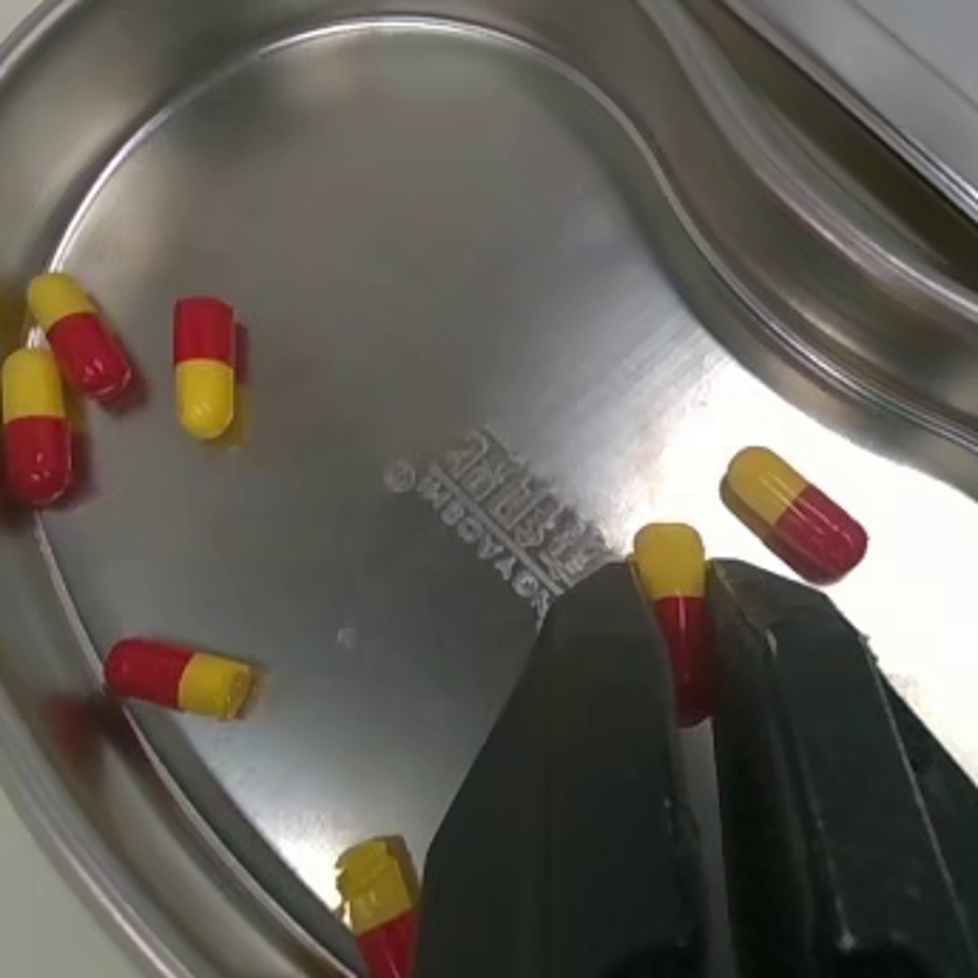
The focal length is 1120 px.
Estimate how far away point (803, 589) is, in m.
0.09
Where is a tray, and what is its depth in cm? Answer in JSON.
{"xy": [535, 271], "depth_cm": 15.1}
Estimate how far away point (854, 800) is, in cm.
6.5
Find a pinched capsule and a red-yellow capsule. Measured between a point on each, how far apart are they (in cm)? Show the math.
Pinched capsule: pixel (38, 433), depth ≈ 14.0 cm
Red-yellow capsule: pixel (820, 541), depth ≈ 13.5 cm
Offset in the image plane ≈ 9.8 cm
Depth offset = 14.0 − 13.5 = 0.5 cm
Distance = √(offset in the image plane² + depth offset²) = √(9.8² + 0.5²) = 9.8 cm
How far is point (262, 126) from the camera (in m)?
0.16
